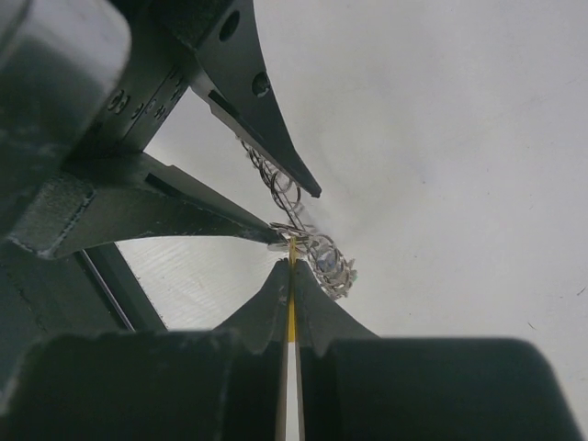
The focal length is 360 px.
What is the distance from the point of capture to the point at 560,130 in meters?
0.38

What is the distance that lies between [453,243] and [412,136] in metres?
0.12

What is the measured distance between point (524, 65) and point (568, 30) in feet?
0.18

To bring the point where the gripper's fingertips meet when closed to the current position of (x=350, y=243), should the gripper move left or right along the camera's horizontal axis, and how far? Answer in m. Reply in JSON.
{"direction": "right", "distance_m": 0.058}

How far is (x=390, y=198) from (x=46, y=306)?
354 mm

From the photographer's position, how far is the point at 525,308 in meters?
0.40

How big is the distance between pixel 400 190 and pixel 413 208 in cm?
2.4

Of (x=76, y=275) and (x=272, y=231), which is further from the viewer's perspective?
(x=76, y=275)

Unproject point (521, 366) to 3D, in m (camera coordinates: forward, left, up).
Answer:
(0.032, -0.020, -0.013)

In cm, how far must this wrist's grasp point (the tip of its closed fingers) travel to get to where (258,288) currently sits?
22.2

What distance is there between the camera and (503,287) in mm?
390

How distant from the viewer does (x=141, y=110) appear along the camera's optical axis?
11.7cm

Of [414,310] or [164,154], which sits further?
[414,310]

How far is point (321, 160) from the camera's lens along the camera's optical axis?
35.4 centimetres

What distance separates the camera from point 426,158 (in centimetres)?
36.5

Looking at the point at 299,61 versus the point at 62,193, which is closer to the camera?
the point at 62,193

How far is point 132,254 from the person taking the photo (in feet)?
1.14

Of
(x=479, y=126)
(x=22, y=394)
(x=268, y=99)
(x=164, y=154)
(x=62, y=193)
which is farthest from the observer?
(x=479, y=126)

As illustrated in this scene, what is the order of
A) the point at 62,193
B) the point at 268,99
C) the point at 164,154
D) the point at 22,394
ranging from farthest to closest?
the point at 164,154
the point at 268,99
the point at 62,193
the point at 22,394

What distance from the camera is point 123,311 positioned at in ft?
1.17

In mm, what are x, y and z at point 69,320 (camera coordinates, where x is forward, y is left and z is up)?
(346, 220, -92)

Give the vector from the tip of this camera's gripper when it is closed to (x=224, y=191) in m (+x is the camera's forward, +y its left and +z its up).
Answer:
(0.199, 0.067, 0.050)

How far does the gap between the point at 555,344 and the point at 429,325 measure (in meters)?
0.15

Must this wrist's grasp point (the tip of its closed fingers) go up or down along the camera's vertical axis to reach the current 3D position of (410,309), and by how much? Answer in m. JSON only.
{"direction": "down", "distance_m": 0.072}

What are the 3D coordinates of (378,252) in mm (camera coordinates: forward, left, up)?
(371, -86, -28)

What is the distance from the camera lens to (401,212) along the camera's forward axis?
1.210 feet

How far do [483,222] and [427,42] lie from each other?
193 mm
